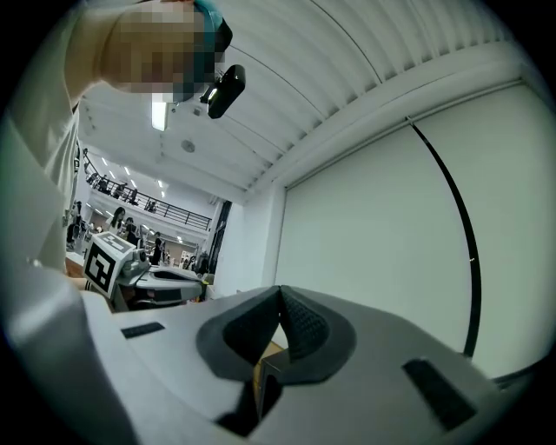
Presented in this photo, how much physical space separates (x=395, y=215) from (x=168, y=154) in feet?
11.264

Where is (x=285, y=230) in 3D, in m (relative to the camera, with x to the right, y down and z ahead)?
(0.090, 0.112, 1.792)

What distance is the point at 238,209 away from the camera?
3372 mm

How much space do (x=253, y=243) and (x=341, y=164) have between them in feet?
5.356

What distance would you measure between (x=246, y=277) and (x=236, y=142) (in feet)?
6.710

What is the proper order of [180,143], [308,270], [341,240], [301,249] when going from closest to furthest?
[341,240]
[308,270]
[301,249]
[180,143]

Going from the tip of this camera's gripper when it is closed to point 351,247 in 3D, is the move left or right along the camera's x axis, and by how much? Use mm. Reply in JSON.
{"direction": "right", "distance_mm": 604}

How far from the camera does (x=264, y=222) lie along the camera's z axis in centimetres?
192.7

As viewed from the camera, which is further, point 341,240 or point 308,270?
point 308,270

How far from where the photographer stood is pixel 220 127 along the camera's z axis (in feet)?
4.963

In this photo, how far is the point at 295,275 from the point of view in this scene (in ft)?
4.500

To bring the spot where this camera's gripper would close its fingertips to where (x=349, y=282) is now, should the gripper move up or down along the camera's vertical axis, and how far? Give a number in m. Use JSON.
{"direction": "down", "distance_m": 0.419}

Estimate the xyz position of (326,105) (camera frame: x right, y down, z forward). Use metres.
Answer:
(0.538, -1.328, 1.153)

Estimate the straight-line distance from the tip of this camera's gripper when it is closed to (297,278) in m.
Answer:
1.360

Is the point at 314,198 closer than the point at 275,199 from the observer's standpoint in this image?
Yes

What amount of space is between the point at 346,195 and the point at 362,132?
0.688m

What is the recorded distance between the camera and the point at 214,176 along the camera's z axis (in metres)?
2.568

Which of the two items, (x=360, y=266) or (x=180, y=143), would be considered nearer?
(x=360, y=266)

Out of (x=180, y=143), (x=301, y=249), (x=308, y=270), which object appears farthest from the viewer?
(x=180, y=143)

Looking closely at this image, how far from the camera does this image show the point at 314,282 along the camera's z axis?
1.162 metres

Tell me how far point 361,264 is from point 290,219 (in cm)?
107.4

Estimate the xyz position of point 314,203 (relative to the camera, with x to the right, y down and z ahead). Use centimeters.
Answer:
(41.5, -22.1, 151.2)

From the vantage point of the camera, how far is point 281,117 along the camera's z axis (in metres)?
1.369

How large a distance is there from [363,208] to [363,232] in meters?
0.214

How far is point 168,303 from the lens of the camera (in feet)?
0.506

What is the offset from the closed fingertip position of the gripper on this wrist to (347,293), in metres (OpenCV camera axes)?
(0.545, 0.497, 0.778)

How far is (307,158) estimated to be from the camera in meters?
1.525
